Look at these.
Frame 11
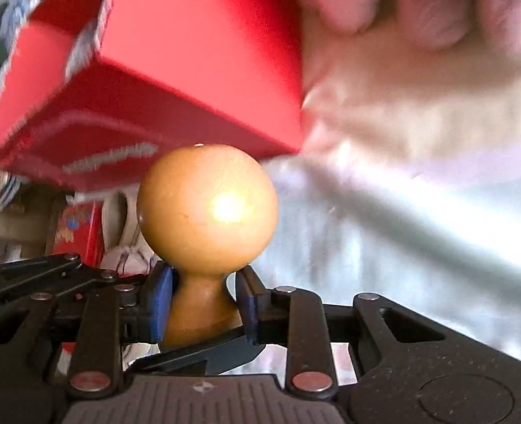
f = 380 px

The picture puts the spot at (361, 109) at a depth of 186 millimeters.
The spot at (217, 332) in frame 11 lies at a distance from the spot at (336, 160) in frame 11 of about 112 millimeters.
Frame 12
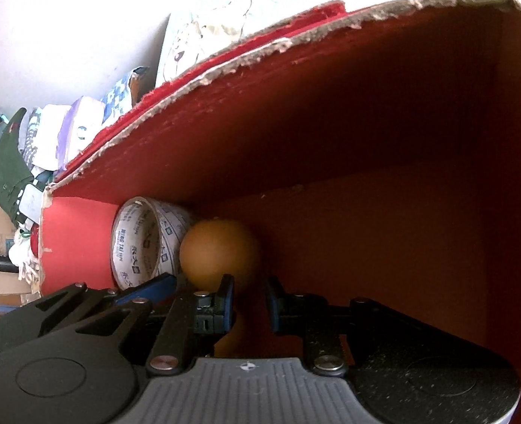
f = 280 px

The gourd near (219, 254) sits 157 millimeters from the camera.
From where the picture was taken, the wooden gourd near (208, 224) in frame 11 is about 100 millimeters away.
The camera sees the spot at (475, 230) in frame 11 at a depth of 138 millimeters.
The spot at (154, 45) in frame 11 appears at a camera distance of 142 millimeters.
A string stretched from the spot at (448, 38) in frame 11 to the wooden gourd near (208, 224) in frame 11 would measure 134 millimeters.
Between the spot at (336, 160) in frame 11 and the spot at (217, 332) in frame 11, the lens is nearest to the spot at (217, 332) in frame 11.
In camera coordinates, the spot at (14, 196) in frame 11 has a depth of 694 millimeters.
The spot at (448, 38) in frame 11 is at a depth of 142 millimeters.
